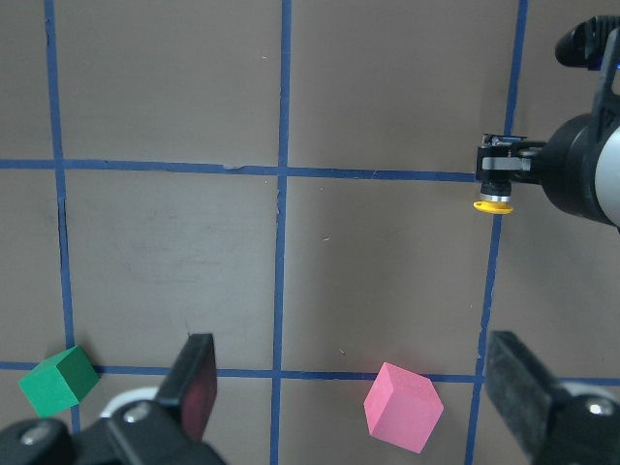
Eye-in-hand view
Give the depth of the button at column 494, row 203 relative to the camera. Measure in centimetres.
43.1 cm.

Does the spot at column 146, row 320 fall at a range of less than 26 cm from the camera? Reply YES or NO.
NO.

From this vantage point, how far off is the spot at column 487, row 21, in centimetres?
46.1 cm.

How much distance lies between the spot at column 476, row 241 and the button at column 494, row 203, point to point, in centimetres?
8.4 cm.

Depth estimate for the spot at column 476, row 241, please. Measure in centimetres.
50.6 cm.

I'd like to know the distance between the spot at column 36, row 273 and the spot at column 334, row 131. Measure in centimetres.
36.7 cm.

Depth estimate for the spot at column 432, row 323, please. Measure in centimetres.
52.4 cm.

